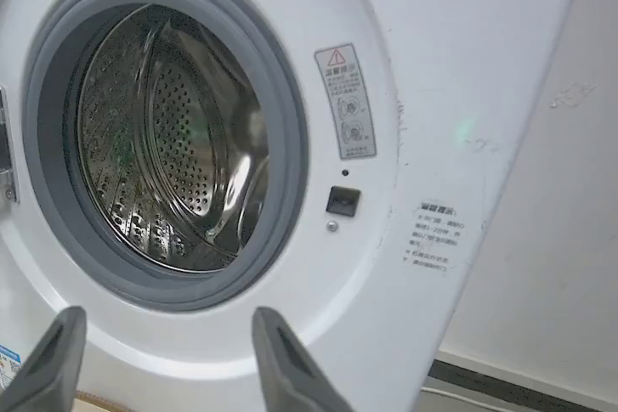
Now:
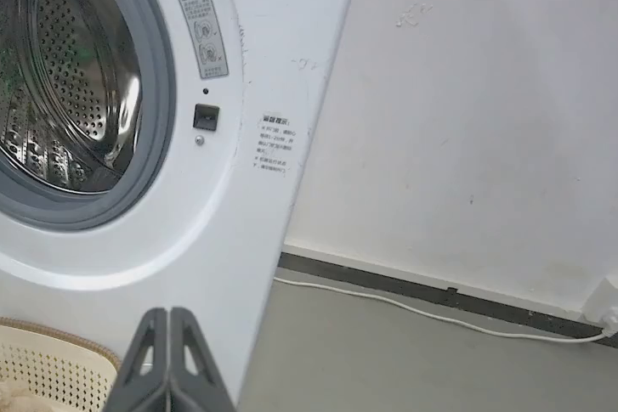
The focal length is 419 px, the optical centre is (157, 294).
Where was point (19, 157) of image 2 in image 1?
[123, 229]
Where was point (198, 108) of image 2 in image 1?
[334, 190]
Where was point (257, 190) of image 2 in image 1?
[404, 290]
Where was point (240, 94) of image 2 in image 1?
[391, 178]
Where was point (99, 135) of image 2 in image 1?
[203, 211]
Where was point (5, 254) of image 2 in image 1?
[98, 328]
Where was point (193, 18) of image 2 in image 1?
[337, 94]
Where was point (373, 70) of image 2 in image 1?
[521, 154]
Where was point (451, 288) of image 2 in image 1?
out of view
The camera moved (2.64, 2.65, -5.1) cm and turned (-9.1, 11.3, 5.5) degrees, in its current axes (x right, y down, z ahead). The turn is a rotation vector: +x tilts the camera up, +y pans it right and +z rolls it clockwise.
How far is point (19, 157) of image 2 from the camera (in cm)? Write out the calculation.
Same point in image 1: (123, 229)
Lens distortion: small
With the camera's turn undone = (123, 229) rotated by (9.1, -11.3, -5.5) degrees = (24, 162)
Shift in x = 24 - 19 = 5 px, too small to triangulate
Depth by eye ≈ 60.4 cm
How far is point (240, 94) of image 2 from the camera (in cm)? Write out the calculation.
Same point in image 1: (391, 178)
Lens distortion: small
With the camera's turn undone = (391, 178) rotated by (9.1, -11.3, -5.5) degrees = (288, 98)
Shift in x = 288 - 240 = 48 px
Pixels from centre = 288 - 157 = 131 px
Depth = (focal length * move right - pixels from centre * move ahead) / shift = (419 * 2.64 - 131 * (-5.1)) / 48 = (1106.16 - (-668.1)) / 48 = 1774.26 / 48 = 37.0 cm
